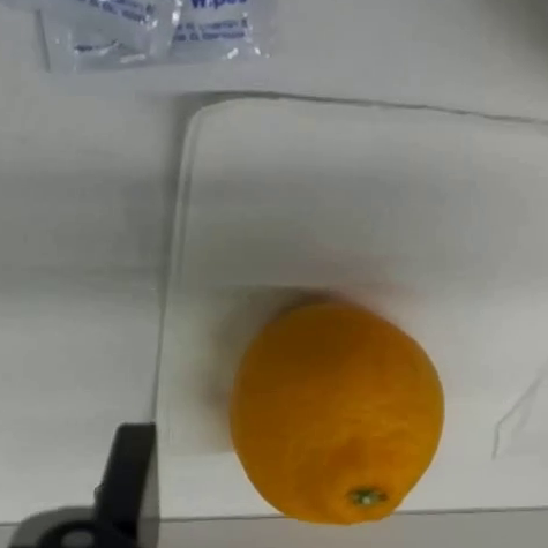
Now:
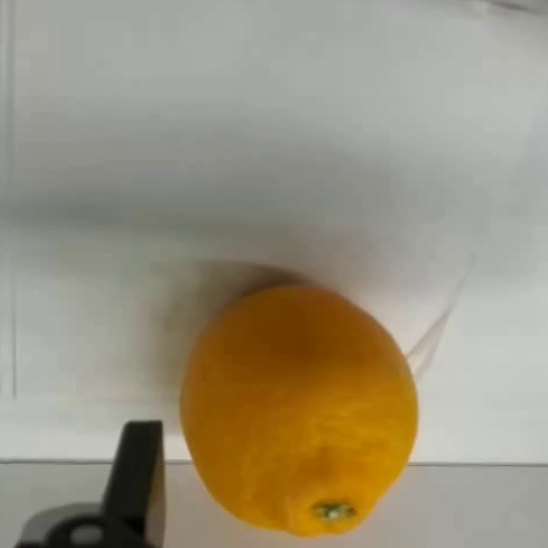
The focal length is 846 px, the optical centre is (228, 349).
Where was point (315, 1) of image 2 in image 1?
[416, 130]
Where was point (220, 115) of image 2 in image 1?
[347, 223]
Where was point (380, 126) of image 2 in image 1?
[480, 217]
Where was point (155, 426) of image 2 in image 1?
on the gripper
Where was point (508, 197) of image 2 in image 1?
out of view
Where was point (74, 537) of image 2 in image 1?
on the gripper
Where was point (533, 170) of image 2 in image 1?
out of view
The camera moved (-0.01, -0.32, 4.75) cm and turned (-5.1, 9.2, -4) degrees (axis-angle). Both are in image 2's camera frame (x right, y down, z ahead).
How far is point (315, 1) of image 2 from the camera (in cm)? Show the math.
Same point in image 1: (416, 130)
Lens distortion: small
Corrected for the turn = (416, 130) rotated by (5.1, -9.2, 4) degrees = (298, 63)
Disparity in y = 63 - 1 = 62 px
Pixels from centre = 63 - 349 = -286 px
Depth = (focal length * move down - pixels from centre * move ahead) / disparity = (846 * (-0.32) - (-286) * 4.75) / 62 = (-270.72 - (-1358.5)) / 62 = 1087.78 / 62 = 17.5 cm
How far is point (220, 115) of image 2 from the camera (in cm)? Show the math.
Same point in image 1: (347, 223)
Lens distortion: small
Corrected for the turn = (347, 223) rotated by (5.1, -9.2, 4) degrees = (222, 150)
Disparity in y = 150 - 115 = 35 px
Pixels from centre = 150 - 349 = -199 px
Depth = (focal length * move down - pixels from centre * move ahead) / disparity = (846 * (-0.32) - (-199) * 4.75) / 35 = (-270.72 - (-945.25)) / 35 = 674.53 / 35 = 19.3 cm
